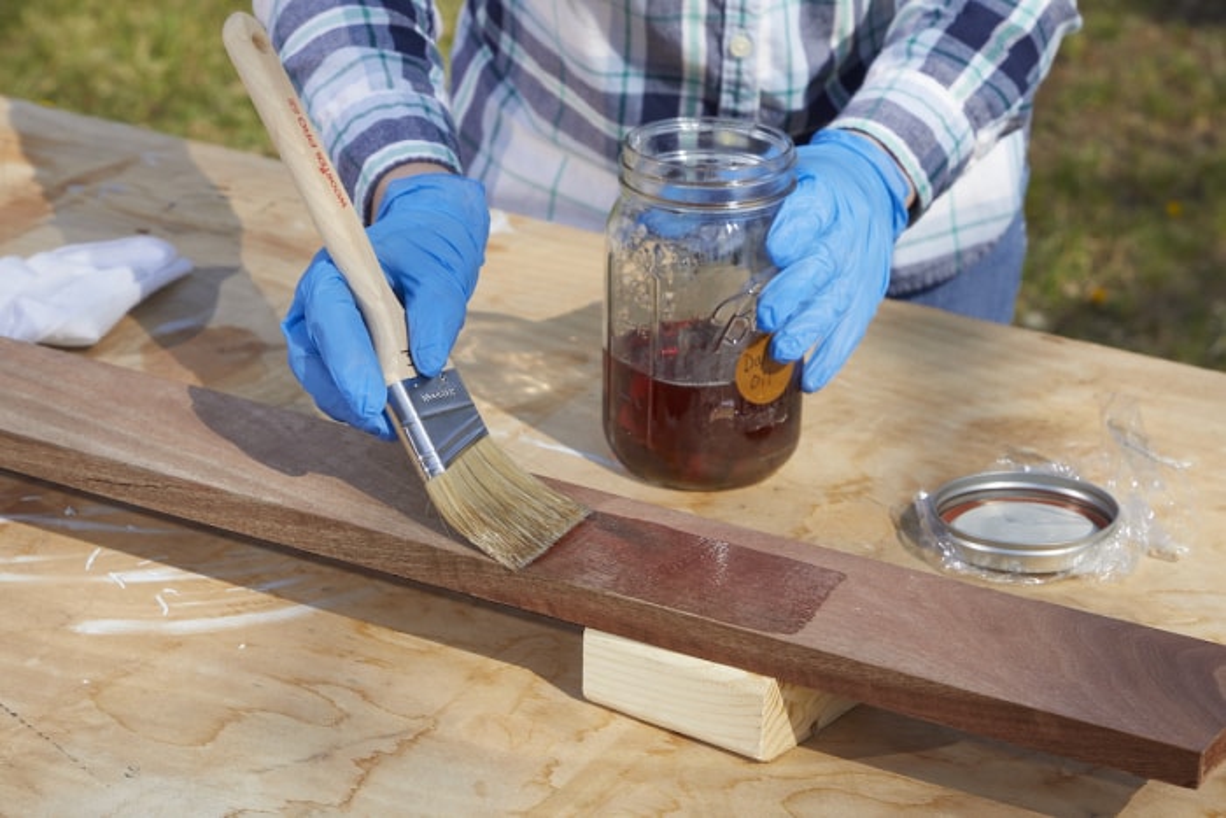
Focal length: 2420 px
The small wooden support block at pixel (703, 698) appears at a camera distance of 39.9 inches.
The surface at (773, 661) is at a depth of 39.1 inches.
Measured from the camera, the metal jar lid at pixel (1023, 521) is 44.9 inches away.
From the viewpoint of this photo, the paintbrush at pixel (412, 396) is 42.5 inches away.
